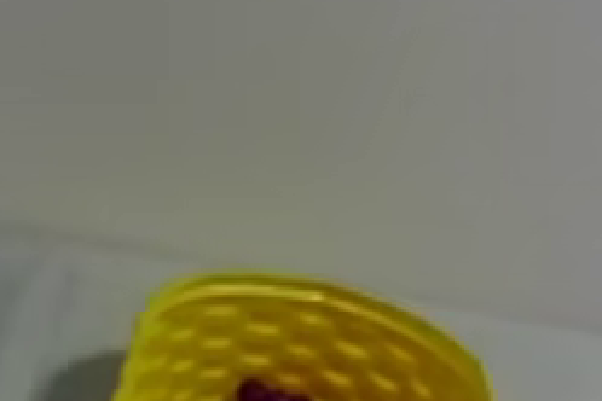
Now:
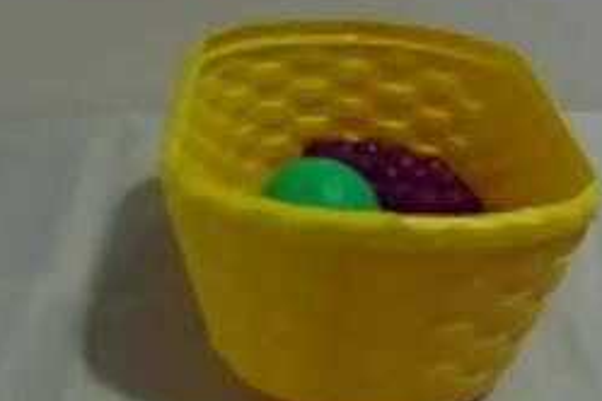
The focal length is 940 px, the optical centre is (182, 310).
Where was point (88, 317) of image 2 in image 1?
out of view
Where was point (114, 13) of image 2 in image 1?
[72, 145]
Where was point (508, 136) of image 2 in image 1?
out of view
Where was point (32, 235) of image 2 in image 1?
out of view
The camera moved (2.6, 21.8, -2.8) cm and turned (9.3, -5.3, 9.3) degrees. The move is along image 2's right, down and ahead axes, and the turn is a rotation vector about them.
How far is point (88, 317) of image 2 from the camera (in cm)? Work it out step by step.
In image 1: out of view, so can't triangulate
Depth ≈ 49.3 cm
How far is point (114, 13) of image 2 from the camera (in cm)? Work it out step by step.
In image 1: (72, 145)
Lens distortion: too large to triangulate
Depth ≈ 66.4 cm
